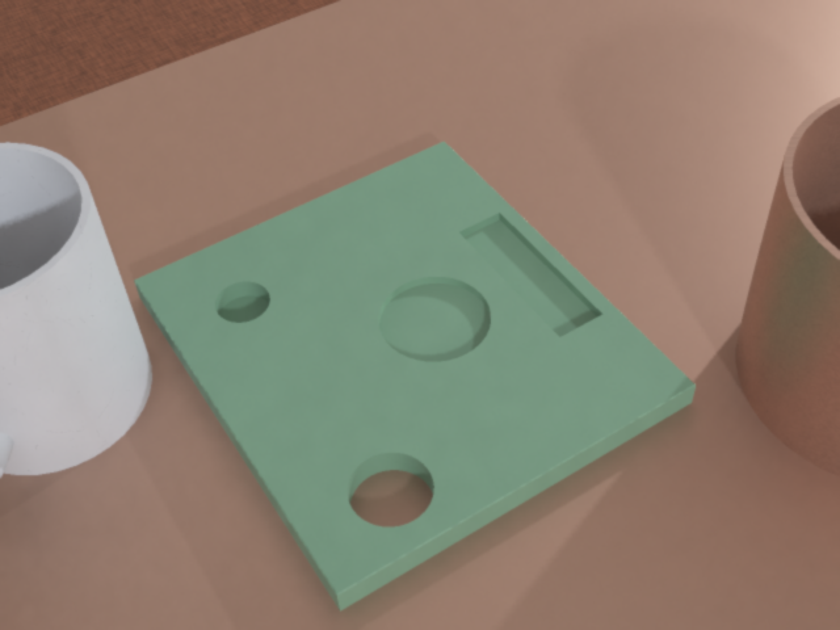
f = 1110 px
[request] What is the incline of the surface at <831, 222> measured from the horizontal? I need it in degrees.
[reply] 89
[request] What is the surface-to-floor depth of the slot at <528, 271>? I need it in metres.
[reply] 0.004
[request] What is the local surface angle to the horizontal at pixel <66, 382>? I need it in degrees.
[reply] 90
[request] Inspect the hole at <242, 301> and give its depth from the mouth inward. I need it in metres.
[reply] 0.009
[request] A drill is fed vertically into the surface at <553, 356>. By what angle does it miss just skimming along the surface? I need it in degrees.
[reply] 90
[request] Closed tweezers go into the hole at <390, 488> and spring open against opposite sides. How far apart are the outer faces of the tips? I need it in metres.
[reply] 0.032
